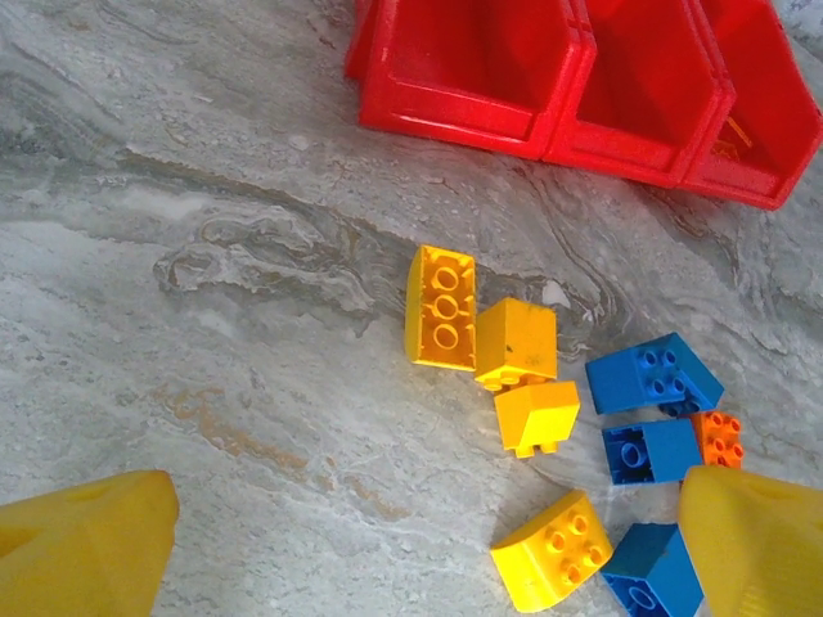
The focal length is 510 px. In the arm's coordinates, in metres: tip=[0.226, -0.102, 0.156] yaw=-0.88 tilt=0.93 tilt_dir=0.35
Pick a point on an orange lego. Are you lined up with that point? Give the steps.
Orange lego: pixel (715, 429)
Going straight down, the gripper lands at: (285, 514)
Offset right in the picture ≈ 0.254 m
Offset up in the picture ≈ 0.052 m
Picture right, in the arm's axes = (cos(yaw), sin(yaw)) = (cos(-0.88), sin(-0.88)) = (0.637, -0.771)
Picture up, in the arm's axes = (-sin(yaw), cos(yaw)) = (0.771, 0.637)
Move = offset right · picture right + offset up · picture up = 0.254 · (0.637, -0.771) + 0.052 · (0.771, 0.637) = (0.202, -0.163) m
Target = tip + move = (0.226, -0.102) + (0.202, -0.163) = (0.428, -0.265) m
Length of the move = √(0.202² + (-0.163)²) = 0.260 m
Lined up (within 0.02 m)? 0.260 ≥ 0.02, so no
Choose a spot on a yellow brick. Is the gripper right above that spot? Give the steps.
Yellow brick: pixel (558, 549)
Going straight down, the gripper lands at: (285, 514)
Offset right in the picture ≈ 0.126 m
Offset up in the picture ≈ -0.014 m
Picture right, in the arm's axes = (cos(yaw), sin(yaw)) = (cos(-0.88), sin(-0.88)) = (0.637, -0.771)
Picture up, in the arm's axes = (-sin(yaw), cos(yaw)) = (0.771, 0.637)
Move = offset right · picture right + offset up · picture up = 0.126 · (0.637, -0.771) + (-0.014) · (0.771, 0.637) = (0.069, -0.106) m
Target = tip + move = (0.226, -0.102) + (0.069, -0.106) = (0.295, -0.208) m
Length of the move = √(0.069² + (-0.106)²) = 0.126 m
Lined up (within 0.02 m)? 0.126 ≥ 0.02, so no
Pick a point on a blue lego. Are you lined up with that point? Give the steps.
Blue lego: pixel (652, 453)
Going straight down, the gripper lands at: (285, 514)
Offset right in the picture ≈ 0.185 m
Offset up in the picture ≈ 0.032 m
Picture right, in the arm's axes = (cos(yaw), sin(yaw)) = (cos(-0.88), sin(-0.88)) = (0.637, -0.771)
Picture up, in the arm's axes = (-sin(yaw), cos(yaw)) = (0.771, 0.637)
Move = offset right · picture right + offset up · picture up = 0.185 · (0.637, -0.771) + 0.032 · (0.771, 0.637) = (0.143, -0.122) m
Target = tip + move = (0.226, -0.102) + (0.143, -0.122) = (0.369, -0.224) m
Length of the move = √(0.143² + (-0.122)²) = 0.188 m
Lined up (within 0.02 m)? 0.188 ≥ 0.02, so no
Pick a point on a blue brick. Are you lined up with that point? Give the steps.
Blue brick: pixel (659, 372)
Going straight down, the gripper lands at: (285, 514)
Offset right in the picture ≈ 0.193 m
Offset up in the picture ≈ 0.077 m
Picture right, in the arm's axes = (cos(yaw), sin(yaw)) = (cos(-0.88), sin(-0.88)) = (0.637, -0.771)
Picture up, in the arm's axes = (-sin(yaw), cos(yaw)) = (0.771, 0.637)
Move = offset right · picture right + offset up · picture up = 0.193 · (0.637, -0.771) + 0.077 · (0.771, 0.637) = (0.182, -0.100) m
Target = tip + move = (0.226, -0.102) + (0.182, -0.100) = (0.408, -0.202) m
Length of the move = √(0.182² + (-0.100)²) = 0.208 m
Lined up (within 0.02 m)? 0.208 ≥ 0.02, so no
